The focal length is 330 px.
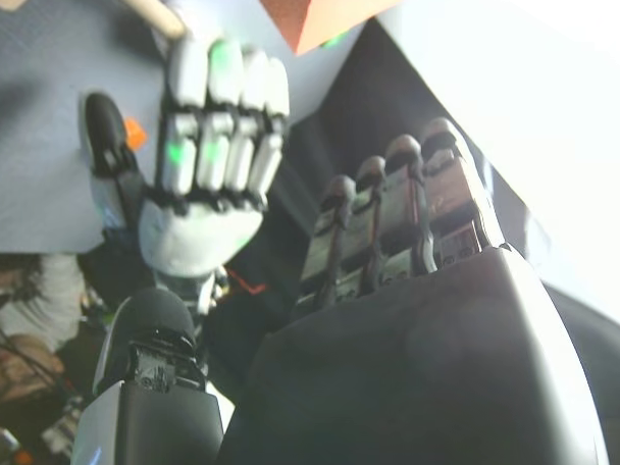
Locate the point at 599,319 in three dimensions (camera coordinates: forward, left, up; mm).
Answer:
(688, -645, -194)

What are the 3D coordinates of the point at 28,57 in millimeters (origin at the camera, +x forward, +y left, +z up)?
(231, 182, 113)

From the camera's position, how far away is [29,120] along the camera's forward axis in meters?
0.286

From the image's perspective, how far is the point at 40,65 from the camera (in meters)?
0.243

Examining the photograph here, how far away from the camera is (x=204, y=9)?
29.6 centimetres

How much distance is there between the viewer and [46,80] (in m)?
0.258

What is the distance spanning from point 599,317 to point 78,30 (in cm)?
97.4

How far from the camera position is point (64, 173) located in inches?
15.75

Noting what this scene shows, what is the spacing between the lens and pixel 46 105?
0.283 metres

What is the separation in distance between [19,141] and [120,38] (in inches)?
5.07

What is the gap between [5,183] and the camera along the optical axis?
342mm

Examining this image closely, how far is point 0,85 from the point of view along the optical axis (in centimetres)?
23.7

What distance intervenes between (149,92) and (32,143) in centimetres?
11.3

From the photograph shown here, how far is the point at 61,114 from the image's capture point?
0.305 metres

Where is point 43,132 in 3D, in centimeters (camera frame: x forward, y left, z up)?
(31.1, 23.2, 8.7)
